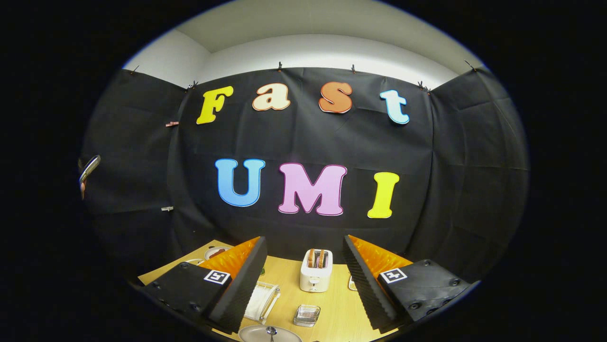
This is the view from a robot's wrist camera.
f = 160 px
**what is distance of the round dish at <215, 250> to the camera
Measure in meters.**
0.699 meters

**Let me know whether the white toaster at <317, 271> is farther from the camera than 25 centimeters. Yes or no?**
Yes

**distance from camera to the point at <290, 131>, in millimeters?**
821 millimeters

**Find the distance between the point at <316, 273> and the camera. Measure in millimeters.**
473 millimeters

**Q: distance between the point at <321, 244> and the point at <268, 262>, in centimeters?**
32.5 centimeters

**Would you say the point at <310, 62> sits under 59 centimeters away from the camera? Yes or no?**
No

